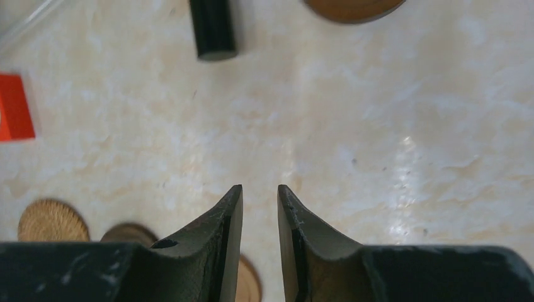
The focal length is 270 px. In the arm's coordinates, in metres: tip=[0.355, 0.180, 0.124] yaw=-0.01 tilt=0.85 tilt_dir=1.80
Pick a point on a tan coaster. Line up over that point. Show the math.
Tan coaster: at (50, 223)
Spot straight below the gripper: (290, 169)
Error right in the image ~ -0.289 m
Error up in the image ~ -0.076 m
Image right, in the arm's axes = (cos(yaw), sin(yaw)) = (cos(-0.01), sin(-0.01)) = (1.000, -0.010)
Image up, in the arm's axes = (-sin(yaw), cos(yaw)) = (0.010, 1.000)
Move = error right * image right + error up * image up = -0.289 * (1.000, -0.010) + (-0.076) * (0.010, 1.000) = (-0.290, -0.073) m
Goal = tip + move = (0.355, 0.180) + (-0.290, -0.073) = (0.065, 0.107) m
Length of the move = sqrt((-0.290)**2 + (-0.073)**2) = 0.299 m
Lined up before the move (within 0.02 m)? 0.299 >= 0.02, so no
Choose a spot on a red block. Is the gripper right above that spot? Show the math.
Red block: at (16, 119)
Spot straight below the gripper: (290, 169)
Error right in the image ~ -0.310 m
Error up in the image ~ 0.048 m
Image right, in the arm's axes = (cos(yaw), sin(yaw)) = (cos(-0.01), sin(-0.01)) = (1.000, -0.010)
Image up, in the arm's axes = (-sin(yaw), cos(yaw)) = (0.010, 1.000)
Move = error right * image right + error up * image up = -0.310 * (1.000, -0.010) + 0.048 * (0.010, 1.000) = (-0.310, 0.051) m
Goal = tip + move = (0.355, 0.180) + (-0.310, 0.051) = (0.045, 0.231) m
Length of the move = sqrt((-0.310)**2 + 0.051**2) = 0.314 m
Lined up (within 0.02 m)? 0.314 >= 0.02, so no
